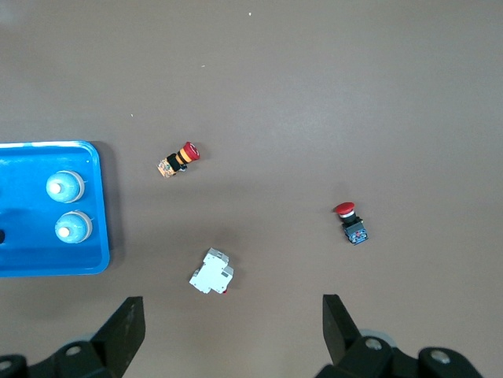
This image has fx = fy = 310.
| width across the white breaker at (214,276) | 0.060 meters. |
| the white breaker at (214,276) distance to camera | 0.594 meters. |
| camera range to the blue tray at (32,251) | 0.630 meters. |
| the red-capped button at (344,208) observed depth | 0.576 meters. |
